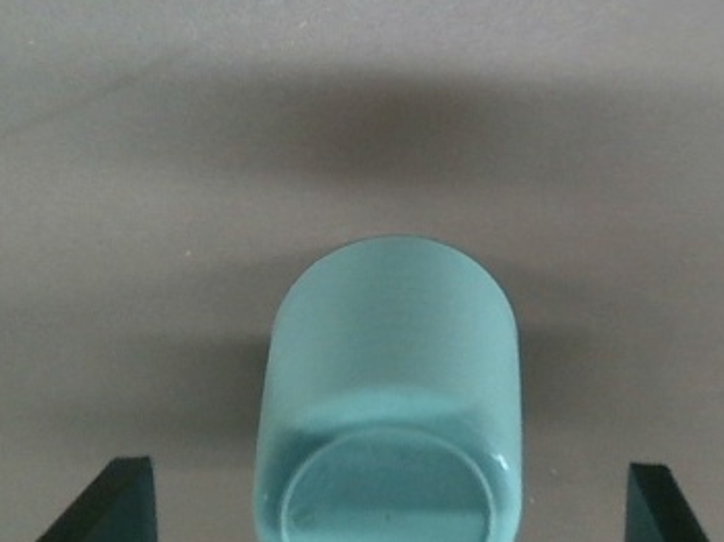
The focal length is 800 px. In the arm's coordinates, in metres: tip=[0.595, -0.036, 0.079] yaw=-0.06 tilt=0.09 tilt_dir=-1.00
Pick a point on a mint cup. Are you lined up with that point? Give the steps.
Mint cup: at (389, 460)
Spot straight below the gripper: (399, 482)
Offset right in the picture ≈ -0.001 m
Offset up in the picture ≈ 0.008 m
Picture right, in the arm's axes = (cos(yaw), sin(yaw)) = (cos(-0.06), sin(-0.06)) = (0.998, -0.060)
Picture up, in the arm's axes = (-sin(yaw), cos(yaw)) = (0.060, 0.998)
Move = offset right × picture right + offset up × picture up = -0.001 × (0.998, -0.060) + 0.008 × (0.060, 0.998) = (-0.001, 0.008) m
New position = tip + move = (0.595, -0.036) + (-0.001, 0.008) = (0.594, -0.028) m
Length of the move = √((-0.001)² + 0.008²) = 0.008 m
Lined up (within 0.02 m)? 0.008 < 0.02, so yes
